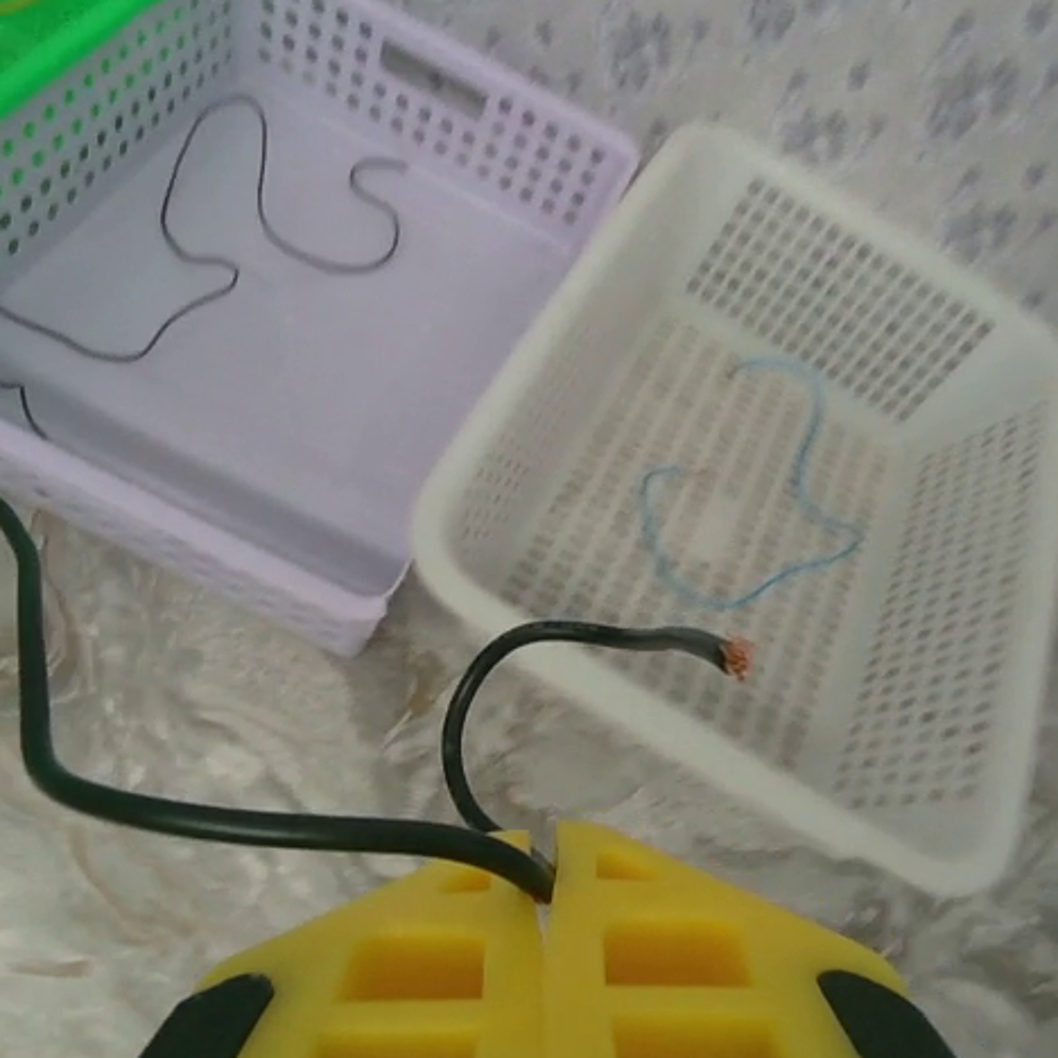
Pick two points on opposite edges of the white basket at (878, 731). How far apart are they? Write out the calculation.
Real size ≈ 26.4 cm
Edge pixels: (526, 337), (1044, 651)
Size in pixels = √((1044 − 526)² + (651 − 337)²) = 606 px
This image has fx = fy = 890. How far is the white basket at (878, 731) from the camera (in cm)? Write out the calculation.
Depth = focal length × real size / size in pixels = 890 × 26.4 / 606 = 38.8 cm
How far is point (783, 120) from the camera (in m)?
0.521
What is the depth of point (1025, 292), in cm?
55.4
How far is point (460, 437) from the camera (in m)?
0.343
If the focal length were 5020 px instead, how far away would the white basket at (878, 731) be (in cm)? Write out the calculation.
Depth = focal length × real size / size in pixels = 5020 × 26.4 / 606 = 218.7 cm
